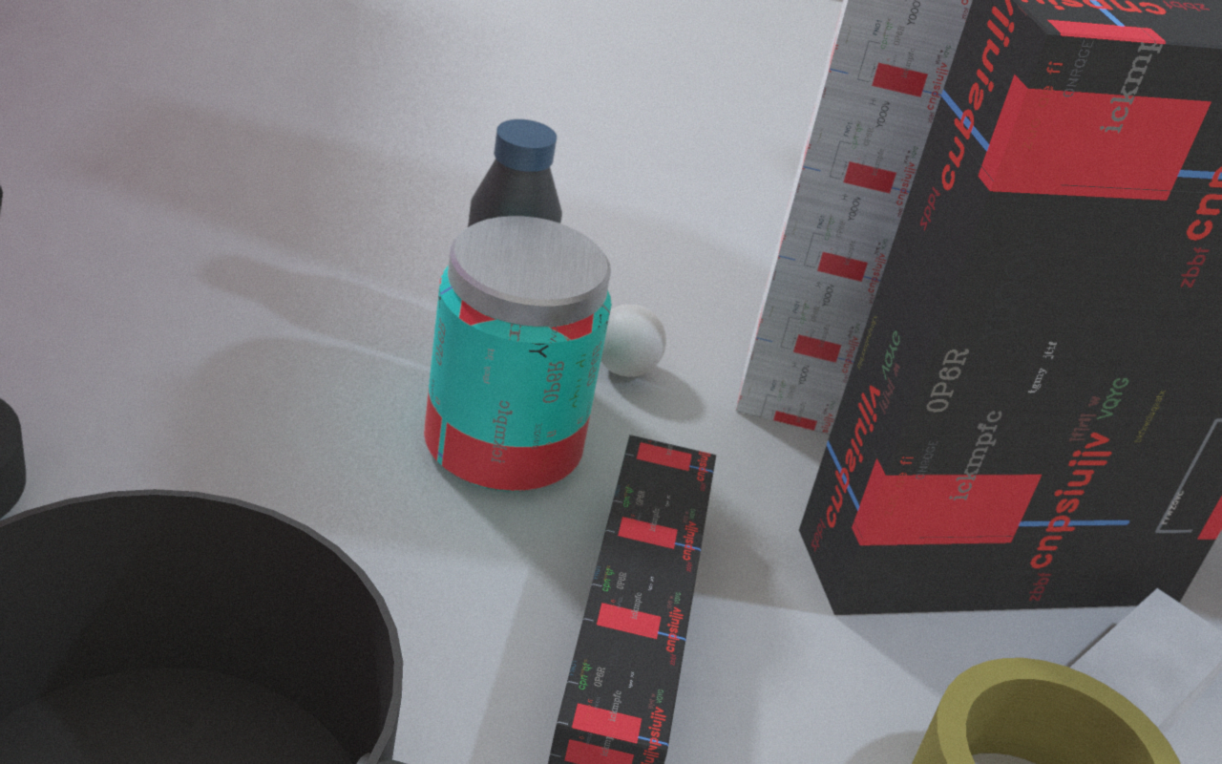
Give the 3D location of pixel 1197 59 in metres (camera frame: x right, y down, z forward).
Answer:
(0.209, -0.115, 0.497)

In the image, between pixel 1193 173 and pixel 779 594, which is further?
pixel 779 594

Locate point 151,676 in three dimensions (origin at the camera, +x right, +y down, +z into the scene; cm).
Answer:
(-18.3, 11.7, 55.4)

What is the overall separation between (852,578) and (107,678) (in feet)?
1.05

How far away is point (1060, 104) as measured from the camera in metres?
0.50

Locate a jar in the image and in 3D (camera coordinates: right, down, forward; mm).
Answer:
[516, 352], at (-42, -13, 624)

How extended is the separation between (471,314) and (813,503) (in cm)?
19.0

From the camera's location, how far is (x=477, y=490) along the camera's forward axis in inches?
26.73

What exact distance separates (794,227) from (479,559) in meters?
0.23

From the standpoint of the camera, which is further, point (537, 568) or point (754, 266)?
point (754, 266)

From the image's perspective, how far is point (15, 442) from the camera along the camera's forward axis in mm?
607

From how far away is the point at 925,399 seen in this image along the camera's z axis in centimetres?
57.4

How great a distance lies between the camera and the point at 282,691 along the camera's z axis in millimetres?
556

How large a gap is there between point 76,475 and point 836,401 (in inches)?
15.09

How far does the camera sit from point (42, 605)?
514 millimetres

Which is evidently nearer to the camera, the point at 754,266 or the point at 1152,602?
the point at 1152,602

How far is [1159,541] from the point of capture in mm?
661

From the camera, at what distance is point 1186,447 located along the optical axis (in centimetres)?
62.3
